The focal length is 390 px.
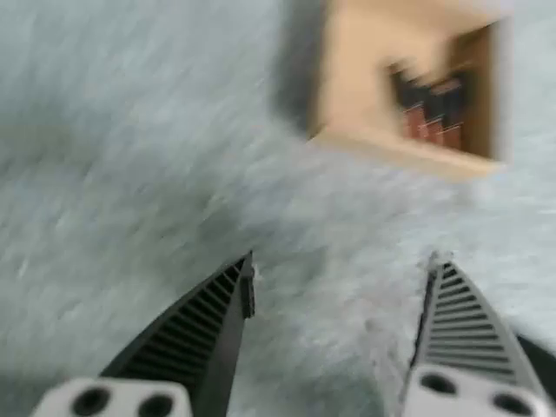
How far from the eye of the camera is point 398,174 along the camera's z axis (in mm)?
363

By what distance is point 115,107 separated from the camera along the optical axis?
0.317 m

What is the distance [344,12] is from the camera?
0.370 meters

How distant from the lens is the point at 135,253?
299 millimetres

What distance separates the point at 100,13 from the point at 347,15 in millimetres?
221

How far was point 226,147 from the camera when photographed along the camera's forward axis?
331 millimetres

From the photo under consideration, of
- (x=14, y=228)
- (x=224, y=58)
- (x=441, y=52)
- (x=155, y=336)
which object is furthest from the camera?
(x=441, y=52)

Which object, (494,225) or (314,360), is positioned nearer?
(314,360)

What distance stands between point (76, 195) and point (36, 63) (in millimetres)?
113

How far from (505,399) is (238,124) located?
11.71 inches

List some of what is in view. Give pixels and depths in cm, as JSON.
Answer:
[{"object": "brown cardboard box", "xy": [391, 150], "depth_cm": 32.3}]

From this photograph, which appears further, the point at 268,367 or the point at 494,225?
the point at 494,225

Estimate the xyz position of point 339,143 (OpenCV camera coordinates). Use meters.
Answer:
(0.053, -0.054, 0.333)

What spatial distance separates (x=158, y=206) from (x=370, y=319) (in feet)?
0.650

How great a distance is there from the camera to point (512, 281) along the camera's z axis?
37.0 centimetres

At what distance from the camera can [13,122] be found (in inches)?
11.69

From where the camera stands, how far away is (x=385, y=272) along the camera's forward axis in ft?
1.121

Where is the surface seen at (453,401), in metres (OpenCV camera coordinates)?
(0.031, 0.034, 0.068)
